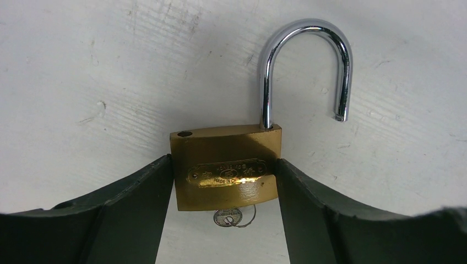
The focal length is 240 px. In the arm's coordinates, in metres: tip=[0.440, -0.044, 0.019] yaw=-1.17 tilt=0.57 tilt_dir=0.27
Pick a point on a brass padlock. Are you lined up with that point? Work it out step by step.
Brass padlock: pixel (227, 159)
Going straight down, the gripper lands at: (223, 161)
Gap right in the picture ~ 0.002 m
Gap up in the picture ~ 0.005 m
Picture right, in the arm's axes = (cos(yaw), sin(yaw)) = (cos(-1.17), sin(-1.17)) = (0.390, -0.921)
Picture up, in the arm's axes = (-sin(yaw), cos(yaw)) = (0.921, 0.390)
Move = gap right * picture right + gap up * picture up = 0.002 * (0.390, -0.921) + 0.005 * (0.921, 0.390) = (0.005, 0.000) m
Goal = tip + move = (0.440, -0.044) + (0.005, 0.000) = (0.445, -0.044) m
Distance to move = sqrt(0.005**2 + 0.000**2) = 0.005 m
Lined up (within 0.02 m)? 0.005 < 0.02, so yes
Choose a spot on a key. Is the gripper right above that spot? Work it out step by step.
Key: pixel (231, 217)
Going straight down, the gripper lands at: (223, 161)
Gap right in the picture ~ 0.006 m
Gap up in the picture ~ -0.048 m
Picture right, in the arm's axes = (cos(yaw), sin(yaw)) = (cos(-1.17), sin(-1.17)) = (0.390, -0.921)
Picture up, in the arm's axes = (-sin(yaw), cos(yaw)) = (0.921, 0.390)
Move = gap right * picture right + gap up * picture up = 0.006 * (0.390, -0.921) + (-0.048) * (0.921, 0.390) = (-0.042, -0.024) m
Goal = tip + move = (0.440, -0.044) + (-0.042, -0.024) = (0.398, -0.068) m
Distance to move = sqrt((-0.042)**2 + (-0.024)**2) = 0.048 m
Lined up (within 0.02 m)? 0.048 >= 0.02, so no
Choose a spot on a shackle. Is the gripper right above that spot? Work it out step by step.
Shackle: pixel (266, 82)
Going straight down, the gripper lands at: (223, 161)
Gap right in the picture ~ 0.026 m
Gap up in the picture ~ 0.049 m
Picture right, in the arm's axes = (cos(yaw), sin(yaw)) = (cos(-1.17), sin(-1.17)) = (0.390, -0.921)
Picture up, in the arm's axes = (-sin(yaw), cos(yaw)) = (0.921, 0.390)
Move = gap right * picture right + gap up * picture up = 0.026 * (0.390, -0.921) + 0.049 * (0.921, 0.390) = (0.055, -0.005) m
Goal = tip + move = (0.440, -0.044) + (0.055, -0.005) = (0.495, -0.049) m
Distance to move = sqrt(0.055**2 + (-0.005)**2) = 0.055 m
Lined up (within 0.02 m)? 0.055 >= 0.02, so no
